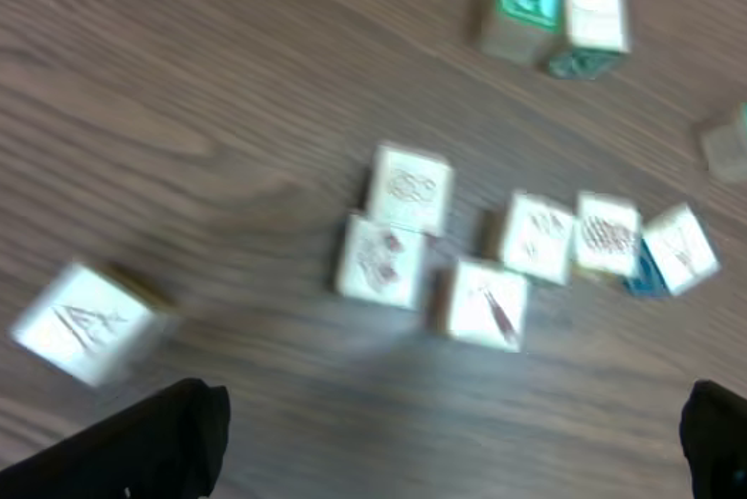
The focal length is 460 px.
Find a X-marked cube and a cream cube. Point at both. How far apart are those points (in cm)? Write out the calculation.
X-marked cube: at (531, 243), depth ≈ 19.5 cm
Cream cube: at (377, 279), depth ≈ 17.8 cm
Gap across the image ≈ 6.5 cm
Depth gap = 19.5 - 17.8 = 1.7 cm
Straight-line distance = sqrt(gap across the image^2 + depth gap^2) = sqrt(6.5^2 + 1.7^2) = 6.7 cm
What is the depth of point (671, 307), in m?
0.242
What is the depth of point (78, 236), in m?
0.183
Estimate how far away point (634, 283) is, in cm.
22.9
